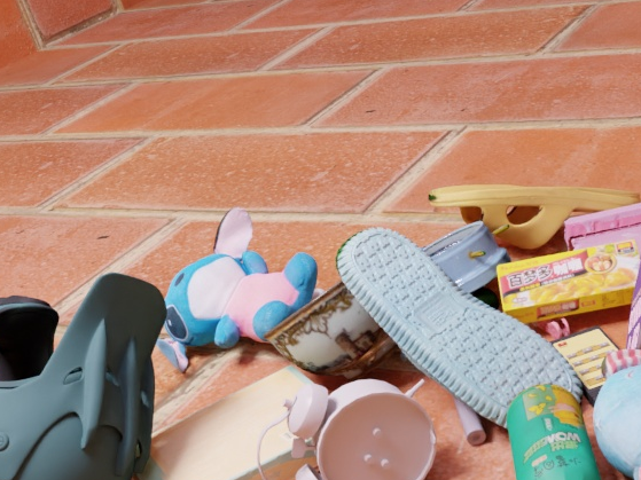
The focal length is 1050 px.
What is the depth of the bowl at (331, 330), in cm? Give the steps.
Opposite edges: (288, 360), (359, 302)
True span parallel to the image plane ≈ 9.6 cm
Apparent span = sqrt((359 - 288)^2 + (360 - 302)^2) = 92 px
Depth = focal length * true span / apparent span = 1050 * 9.6 / 92 = 109.6 cm
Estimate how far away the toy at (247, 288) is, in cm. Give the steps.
Opposite edges: (252, 227), (156, 345)
True span parallel to the image plane ≈ 17.7 cm
Apparent span = sqrt((252 - 156)^2 + (345 - 227)^2) = 152 px
Depth = focal length * true span / apparent span = 1050 * 17.7 / 152 = 122.3 cm
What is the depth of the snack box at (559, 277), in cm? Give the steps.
Opposite edges: (499, 297), (637, 270)
True span parallel to the image plane ≈ 15.0 cm
Apparent span = sqrt((637 - 499)^2 + (297 - 270)^2) = 141 px
Depth = focal length * true span / apparent span = 1050 * 15.0 / 141 = 111.7 cm
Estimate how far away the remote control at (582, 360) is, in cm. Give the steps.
Opposite edges: (553, 341), (592, 403)
True span parallel to the image plane ≈ 7.1 cm
Apparent span = sqrt((592 - 553)^2 + (403 - 341)^2) = 73 px
Depth = focal length * true span / apparent span = 1050 * 7.1 / 73 = 102.1 cm
